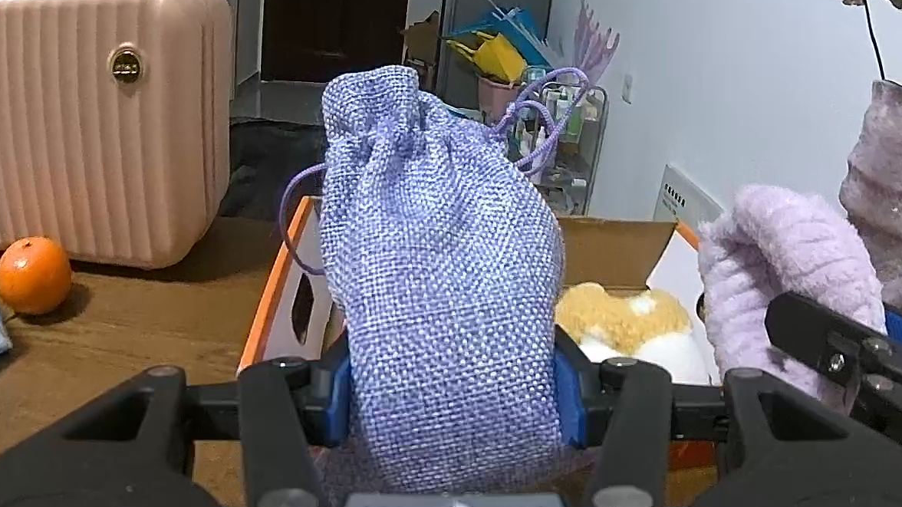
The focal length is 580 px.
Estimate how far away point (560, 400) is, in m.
0.116
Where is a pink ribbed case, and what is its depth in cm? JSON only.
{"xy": [37, 129], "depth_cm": 35.5}
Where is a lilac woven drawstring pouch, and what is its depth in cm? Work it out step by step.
Pixel: (442, 250)
Edges: (329, 283), (561, 272)
Span in the image = sqrt((561 - 329)**2 + (283 - 272)**2) = 232 px
Physical span ~ 5.6 cm
Distance = focal length * physical span / span in the image = 580 * 5.6 / 232 = 14.0 cm
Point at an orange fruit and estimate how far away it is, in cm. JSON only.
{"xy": [32, 271], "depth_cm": 32.8}
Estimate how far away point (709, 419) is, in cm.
9.3
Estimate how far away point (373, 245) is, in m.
0.134
